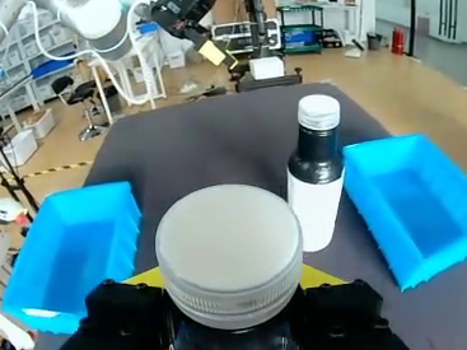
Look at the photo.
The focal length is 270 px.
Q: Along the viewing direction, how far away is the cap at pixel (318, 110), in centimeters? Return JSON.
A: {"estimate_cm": 23.6}
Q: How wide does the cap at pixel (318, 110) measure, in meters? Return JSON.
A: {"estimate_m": 0.038}
